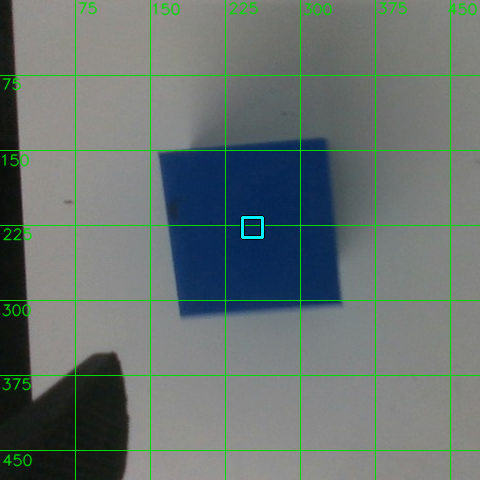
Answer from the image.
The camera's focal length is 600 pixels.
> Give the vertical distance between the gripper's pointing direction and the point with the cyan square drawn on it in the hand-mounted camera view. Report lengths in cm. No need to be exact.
Around 1 centimeter up, I think.
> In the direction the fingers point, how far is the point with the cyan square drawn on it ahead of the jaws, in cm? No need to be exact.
Looks like 7 centimeters.
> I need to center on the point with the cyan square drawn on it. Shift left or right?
Pretty sure it's left.
